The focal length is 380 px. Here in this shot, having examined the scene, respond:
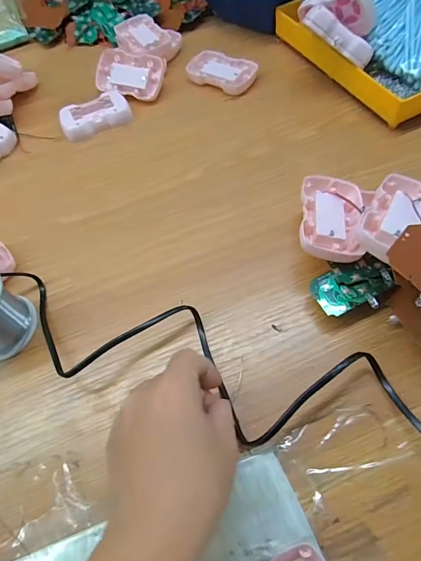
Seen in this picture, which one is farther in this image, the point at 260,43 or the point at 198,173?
the point at 260,43

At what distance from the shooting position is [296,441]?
0.911ft

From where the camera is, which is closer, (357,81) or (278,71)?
(357,81)

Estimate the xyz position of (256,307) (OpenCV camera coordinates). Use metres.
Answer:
(0.040, 0.023, 0.333)

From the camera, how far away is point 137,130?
465 mm

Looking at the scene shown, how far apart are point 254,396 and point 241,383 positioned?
0.014m

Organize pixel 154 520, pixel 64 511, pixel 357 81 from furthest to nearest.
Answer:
pixel 357 81, pixel 64 511, pixel 154 520

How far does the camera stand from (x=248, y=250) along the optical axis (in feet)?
1.200

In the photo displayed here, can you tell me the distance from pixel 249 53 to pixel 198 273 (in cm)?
35.1

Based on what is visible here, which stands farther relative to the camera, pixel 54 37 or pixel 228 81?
pixel 54 37

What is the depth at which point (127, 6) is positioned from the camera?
1.841ft

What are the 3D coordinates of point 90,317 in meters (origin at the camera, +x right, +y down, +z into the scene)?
(-0.109, 0.034, 0.346)

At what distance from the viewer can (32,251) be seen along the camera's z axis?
14.94 inches

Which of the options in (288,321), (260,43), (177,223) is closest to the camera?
(288,321)

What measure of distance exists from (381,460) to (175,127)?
40.4cm

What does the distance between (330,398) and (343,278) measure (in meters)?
0.096

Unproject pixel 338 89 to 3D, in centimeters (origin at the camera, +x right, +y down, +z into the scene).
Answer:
(15.9, -23.8, 46.7)

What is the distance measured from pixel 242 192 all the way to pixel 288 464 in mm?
258

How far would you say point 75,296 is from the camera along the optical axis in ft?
1.165

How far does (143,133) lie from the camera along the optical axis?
461 millimetres

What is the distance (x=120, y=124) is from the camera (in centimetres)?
46.6

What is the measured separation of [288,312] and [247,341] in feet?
0.144

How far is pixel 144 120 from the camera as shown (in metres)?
0.470
